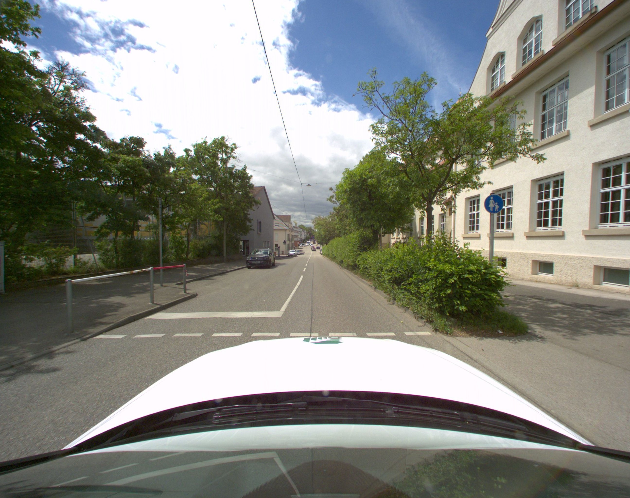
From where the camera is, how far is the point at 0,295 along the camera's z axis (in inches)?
266

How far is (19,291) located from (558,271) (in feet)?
63.2

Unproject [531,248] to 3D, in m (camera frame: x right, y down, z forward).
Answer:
(9.98, 0.04, 11.07)

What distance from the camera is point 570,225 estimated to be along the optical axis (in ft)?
30.9

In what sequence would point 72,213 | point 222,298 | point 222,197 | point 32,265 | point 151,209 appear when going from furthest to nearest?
point 222,197 > point 151,209 > point 72,213 > point 32,265 > point 222,298

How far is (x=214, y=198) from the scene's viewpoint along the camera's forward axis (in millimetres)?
23162

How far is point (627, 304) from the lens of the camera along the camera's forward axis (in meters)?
6.08

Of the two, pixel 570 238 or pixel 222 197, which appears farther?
pixel 222 197

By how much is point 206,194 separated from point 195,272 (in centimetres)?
1076

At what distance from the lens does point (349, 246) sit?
49.8 feet

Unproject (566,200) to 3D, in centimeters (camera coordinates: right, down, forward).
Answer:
(999, -186, 953)

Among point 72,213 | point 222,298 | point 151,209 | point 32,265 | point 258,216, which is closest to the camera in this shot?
point 222,298

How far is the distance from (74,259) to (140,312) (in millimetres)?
8730

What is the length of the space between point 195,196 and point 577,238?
2043 centimetres

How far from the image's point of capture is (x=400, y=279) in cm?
665

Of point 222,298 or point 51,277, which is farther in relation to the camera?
point 51,277

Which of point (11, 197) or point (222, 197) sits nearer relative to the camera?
point (11, 197)

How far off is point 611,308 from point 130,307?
38.1ft

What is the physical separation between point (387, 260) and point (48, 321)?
7.94 metres

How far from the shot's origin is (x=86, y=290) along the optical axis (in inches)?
305

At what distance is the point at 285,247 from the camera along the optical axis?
68.8 metres

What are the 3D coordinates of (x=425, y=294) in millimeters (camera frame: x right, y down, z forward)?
(2214, 970, 4923)

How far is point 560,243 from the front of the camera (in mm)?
9767
